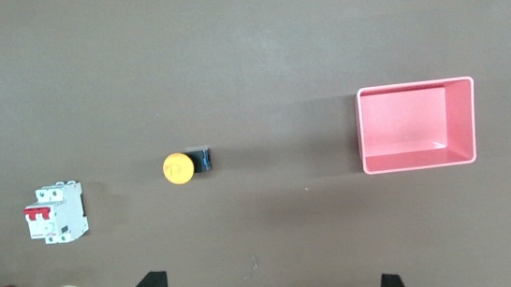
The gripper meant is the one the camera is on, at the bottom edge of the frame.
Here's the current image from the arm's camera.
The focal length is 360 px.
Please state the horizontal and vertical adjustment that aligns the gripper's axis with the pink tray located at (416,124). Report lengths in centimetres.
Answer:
right: 18 centimeters, up: 6 centimeters
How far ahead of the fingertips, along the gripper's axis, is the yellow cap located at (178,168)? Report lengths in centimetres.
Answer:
29 centimeters
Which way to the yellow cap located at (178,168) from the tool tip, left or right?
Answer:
left
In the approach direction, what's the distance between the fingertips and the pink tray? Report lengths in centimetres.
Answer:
36 centimeters
